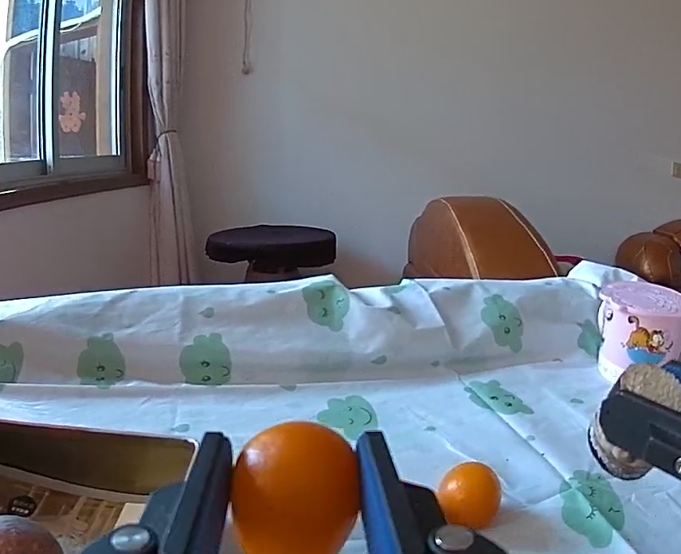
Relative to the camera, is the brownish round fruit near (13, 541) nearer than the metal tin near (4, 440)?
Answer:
yes
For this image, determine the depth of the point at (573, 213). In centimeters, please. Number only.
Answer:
247.6
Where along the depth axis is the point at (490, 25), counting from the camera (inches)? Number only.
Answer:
90.3
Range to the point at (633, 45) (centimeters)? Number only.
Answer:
221.5
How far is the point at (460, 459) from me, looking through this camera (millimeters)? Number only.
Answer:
294
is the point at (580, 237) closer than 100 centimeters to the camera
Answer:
no
